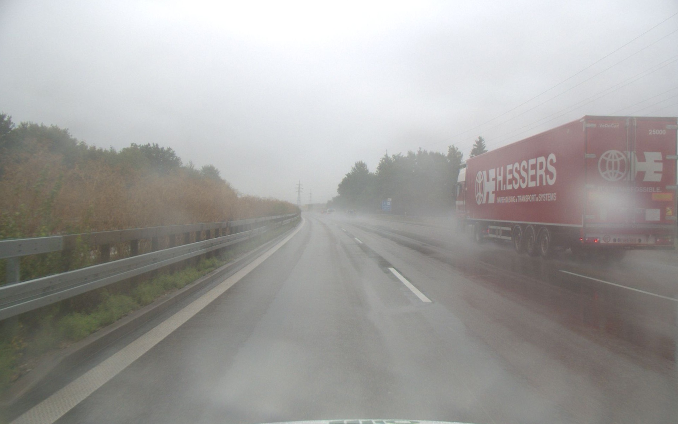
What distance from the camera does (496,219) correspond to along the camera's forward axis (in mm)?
23919

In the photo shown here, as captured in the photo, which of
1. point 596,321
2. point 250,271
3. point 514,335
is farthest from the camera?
point 250,271

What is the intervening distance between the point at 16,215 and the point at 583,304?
42.5 ft

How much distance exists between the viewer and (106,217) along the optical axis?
33.6 feet

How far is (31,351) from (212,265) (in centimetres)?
894

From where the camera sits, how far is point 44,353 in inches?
226

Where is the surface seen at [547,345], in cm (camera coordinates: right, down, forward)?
(232, 149, 650)

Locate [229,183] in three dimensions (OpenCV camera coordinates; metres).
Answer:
(-5.04, -1.06, 24.89)

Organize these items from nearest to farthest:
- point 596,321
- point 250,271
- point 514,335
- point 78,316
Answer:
1. point 78,316
2. point 514,335
3. point 596,321
4. point 250,271

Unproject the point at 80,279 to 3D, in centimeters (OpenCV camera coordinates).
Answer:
(-334, 86, 721)

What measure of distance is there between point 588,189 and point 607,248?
2.76 metres

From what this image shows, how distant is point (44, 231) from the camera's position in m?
7.04

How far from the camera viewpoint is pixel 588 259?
579 inches

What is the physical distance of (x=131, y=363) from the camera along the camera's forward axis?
5.78 m

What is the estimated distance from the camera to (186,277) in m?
11.3

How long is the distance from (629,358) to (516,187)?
1613cm

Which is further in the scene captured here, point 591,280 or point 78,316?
point 591,280

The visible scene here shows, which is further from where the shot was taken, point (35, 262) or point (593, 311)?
point (593, 311)

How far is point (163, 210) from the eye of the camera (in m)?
13.4

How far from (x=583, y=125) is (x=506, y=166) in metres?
8.03

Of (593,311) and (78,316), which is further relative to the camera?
(593,311)

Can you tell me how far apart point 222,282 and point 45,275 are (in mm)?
5011

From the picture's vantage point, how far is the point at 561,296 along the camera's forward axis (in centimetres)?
1485
